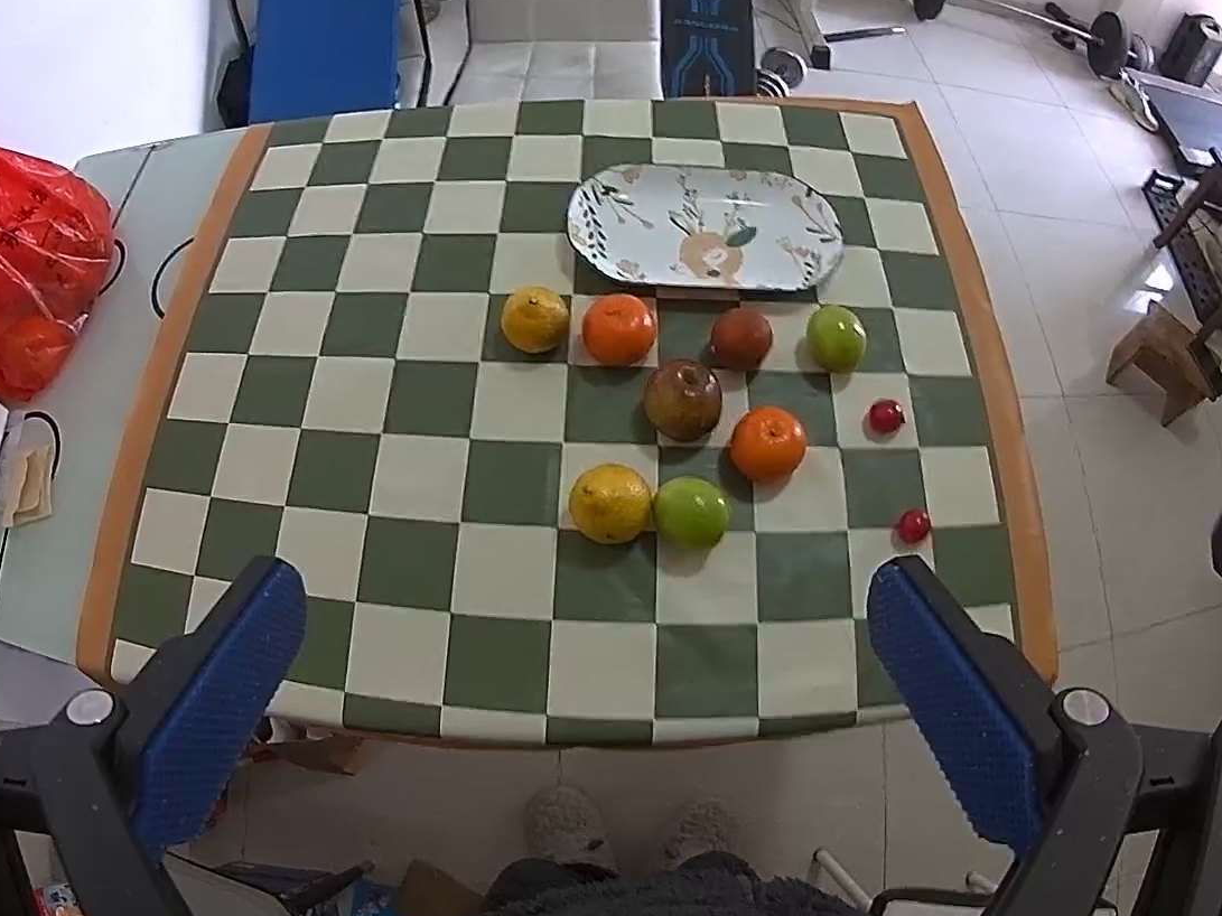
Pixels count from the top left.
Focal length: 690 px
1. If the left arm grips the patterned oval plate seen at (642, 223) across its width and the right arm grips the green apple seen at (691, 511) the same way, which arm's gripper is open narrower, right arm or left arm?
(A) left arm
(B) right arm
(B) right arm
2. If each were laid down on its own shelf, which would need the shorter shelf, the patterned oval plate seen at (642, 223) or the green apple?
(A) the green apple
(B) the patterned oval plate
(A) the green apple
